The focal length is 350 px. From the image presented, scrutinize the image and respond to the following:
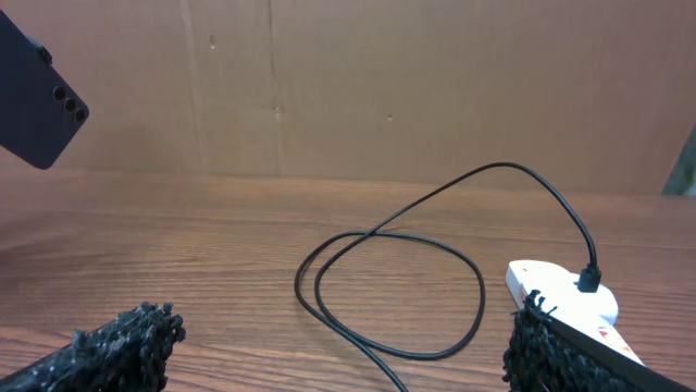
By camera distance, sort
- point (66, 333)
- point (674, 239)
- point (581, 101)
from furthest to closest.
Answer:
point (581, 101) > point (674, 239) > point (66, 333)

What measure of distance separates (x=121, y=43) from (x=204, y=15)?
156 mm

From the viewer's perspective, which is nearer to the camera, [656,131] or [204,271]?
[204,271]

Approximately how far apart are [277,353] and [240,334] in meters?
0.042

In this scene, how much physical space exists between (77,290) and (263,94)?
37.9 cm

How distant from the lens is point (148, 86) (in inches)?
23.84

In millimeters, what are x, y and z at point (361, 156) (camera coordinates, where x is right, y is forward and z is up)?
(29, 622, 67)

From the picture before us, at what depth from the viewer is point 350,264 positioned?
41.9cm

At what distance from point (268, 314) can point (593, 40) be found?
58.0 centimetres

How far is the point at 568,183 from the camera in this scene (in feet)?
1.998

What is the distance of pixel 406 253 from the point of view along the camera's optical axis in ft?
1.437

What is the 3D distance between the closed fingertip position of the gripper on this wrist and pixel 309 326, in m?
0.254

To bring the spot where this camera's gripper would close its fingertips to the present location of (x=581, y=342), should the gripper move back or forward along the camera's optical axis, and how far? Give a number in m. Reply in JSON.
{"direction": "back", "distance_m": 0.024}

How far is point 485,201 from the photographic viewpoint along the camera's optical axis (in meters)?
0.567

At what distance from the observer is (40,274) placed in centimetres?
39.3

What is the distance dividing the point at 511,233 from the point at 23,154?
21.53 inches

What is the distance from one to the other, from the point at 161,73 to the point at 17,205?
30.0 centimetres

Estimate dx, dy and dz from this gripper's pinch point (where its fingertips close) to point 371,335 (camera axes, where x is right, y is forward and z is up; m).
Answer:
(0.024, 0.228, -0.094)

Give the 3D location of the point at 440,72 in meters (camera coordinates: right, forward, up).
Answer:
(0.150, 0.551, 0.191)

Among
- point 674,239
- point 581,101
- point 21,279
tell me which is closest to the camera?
point 21,279

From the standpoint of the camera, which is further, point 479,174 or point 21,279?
point 479,174

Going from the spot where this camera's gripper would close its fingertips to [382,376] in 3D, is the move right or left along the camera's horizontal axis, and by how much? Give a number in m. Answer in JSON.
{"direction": "right", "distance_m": 0.030}

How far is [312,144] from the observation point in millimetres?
622

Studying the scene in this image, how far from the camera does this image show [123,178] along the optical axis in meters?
0.643

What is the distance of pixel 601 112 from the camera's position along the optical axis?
0.553 m

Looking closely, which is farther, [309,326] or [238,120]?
[238,120]

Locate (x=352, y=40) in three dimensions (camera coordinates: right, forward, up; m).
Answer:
(0.012, 0.545, 0.237)
